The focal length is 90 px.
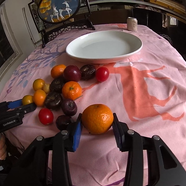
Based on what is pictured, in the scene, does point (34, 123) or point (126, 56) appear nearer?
point (34, 123)

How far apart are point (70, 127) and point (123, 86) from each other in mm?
128

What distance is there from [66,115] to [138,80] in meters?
0.156

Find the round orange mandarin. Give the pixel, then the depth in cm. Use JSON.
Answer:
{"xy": [97, 119], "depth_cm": 9.7}

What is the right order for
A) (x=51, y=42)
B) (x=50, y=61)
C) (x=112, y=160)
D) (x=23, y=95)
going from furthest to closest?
1. (x=51, y=42)
2. (x=50, y=61)
3. (x=23, y=95)
4. (x=112, y=160)

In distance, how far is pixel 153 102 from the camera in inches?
5.22

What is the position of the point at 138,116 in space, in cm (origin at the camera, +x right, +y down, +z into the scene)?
(7.3, 3.9, 12.7)

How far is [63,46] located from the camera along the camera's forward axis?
0.366 meters

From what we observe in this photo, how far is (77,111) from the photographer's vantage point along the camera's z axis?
15.6 cm

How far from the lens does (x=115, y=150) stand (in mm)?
98

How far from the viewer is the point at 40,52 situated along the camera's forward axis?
441mm

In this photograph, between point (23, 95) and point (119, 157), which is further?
point (23, 95)

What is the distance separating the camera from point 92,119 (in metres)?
0.098

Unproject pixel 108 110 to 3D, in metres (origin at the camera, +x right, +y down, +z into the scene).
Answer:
(0.019, 0.022, 0.104)

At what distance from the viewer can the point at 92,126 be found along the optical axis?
3.84 inches

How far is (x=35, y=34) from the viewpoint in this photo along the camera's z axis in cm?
103.3

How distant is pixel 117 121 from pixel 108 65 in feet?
0.530

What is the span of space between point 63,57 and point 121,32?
25.6 centimetres
